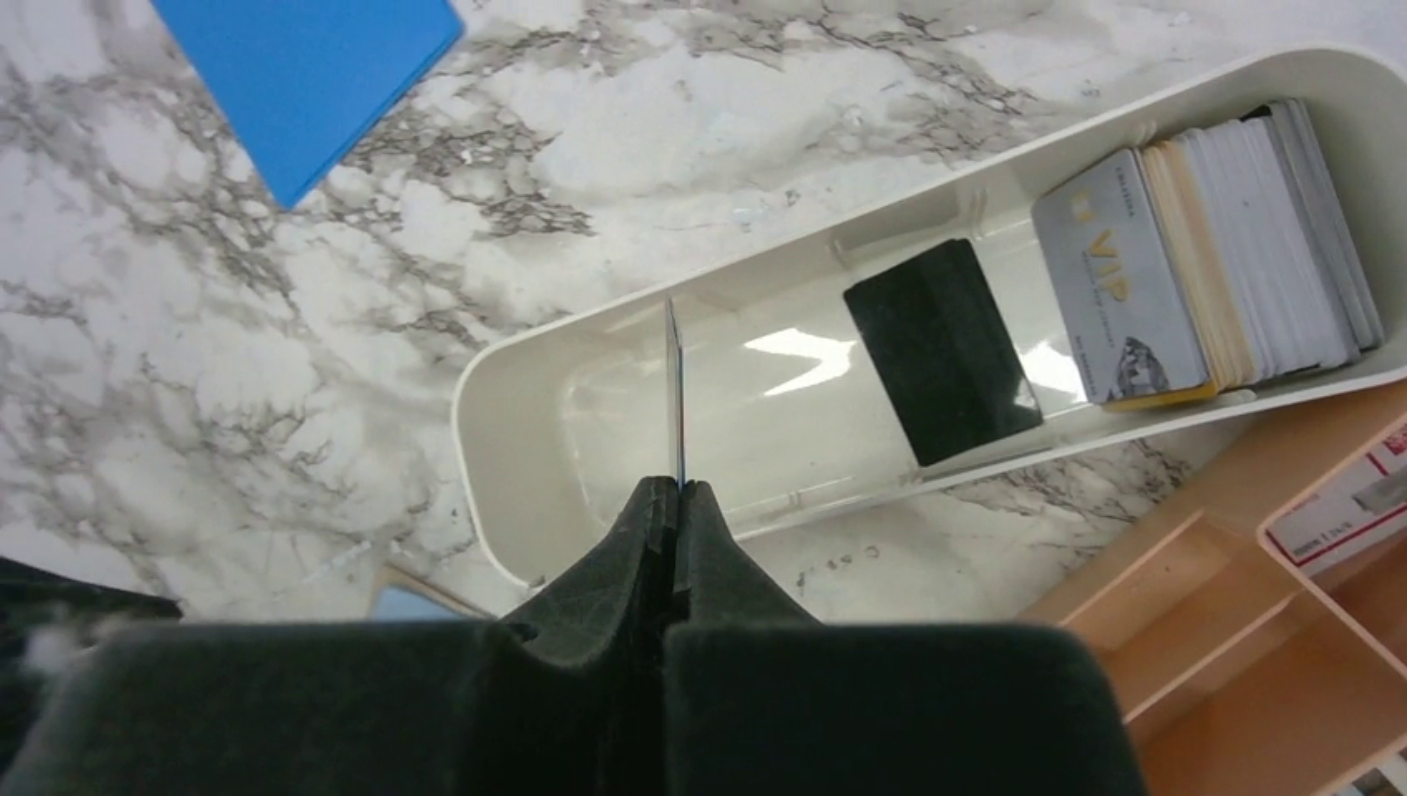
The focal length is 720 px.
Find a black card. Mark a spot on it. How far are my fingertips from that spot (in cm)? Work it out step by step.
Where the fingertips would meet: pixel (682, 494), depth ≈ 14.9 cm
Black card: pixel (925, 314), depth ≈ 31.1 cm
Ahead = object depth − fingertip depth = 31.1 − 14.9 = 16.2 cm
Right of the fingertips ≈ 9.9 cm
Down from the fingertips ≈ -5.7 cm
Distance = √(ahead² + right² + down²) = √(16.2² + 9.9² + (-5.7)²) = 19.8 cm
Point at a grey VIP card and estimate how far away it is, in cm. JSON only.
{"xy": [1130, 330], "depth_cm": 26.2}
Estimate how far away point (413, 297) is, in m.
0.404
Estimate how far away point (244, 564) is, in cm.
44.5
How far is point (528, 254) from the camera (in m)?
0.380
